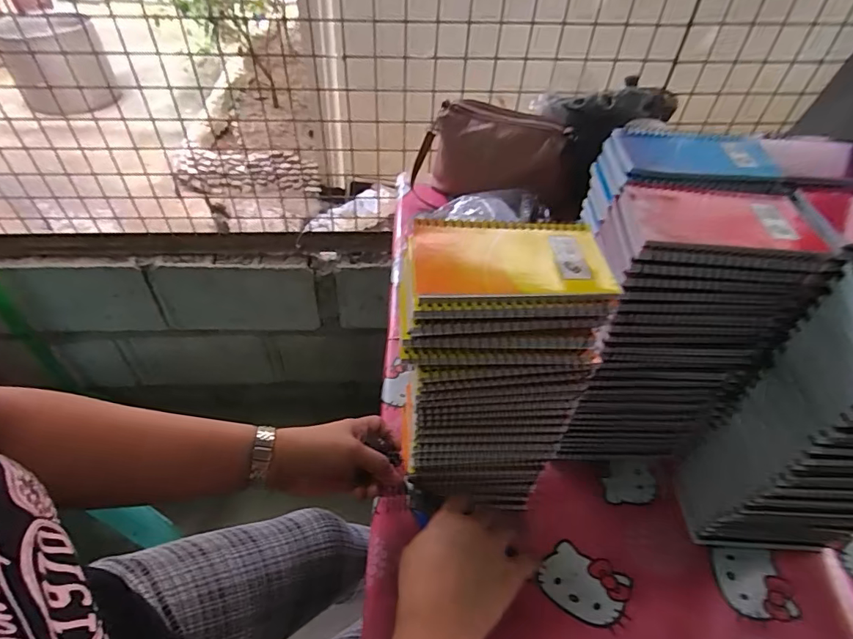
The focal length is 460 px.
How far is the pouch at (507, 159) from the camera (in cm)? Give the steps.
Endpoints: (436, 148), (565, 148)
True span: about 24.3 cm
Span in the image = 565 - 436 = 129 px
Distance from the camera = focal length * true span / span in the image = 460 * 24.3 / 129 = 86.7 cm
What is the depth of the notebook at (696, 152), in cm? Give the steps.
Endpoints: (624, 153), (770, 158)
True span: about 13.9 cm
Span in the image = sqrt((770 - 624)^2 + (158 - 153)^2) = 146 px
Distance from the camera = focal length * true span / span in the image = 460 * 13.9 / 146 = 43.8 cm
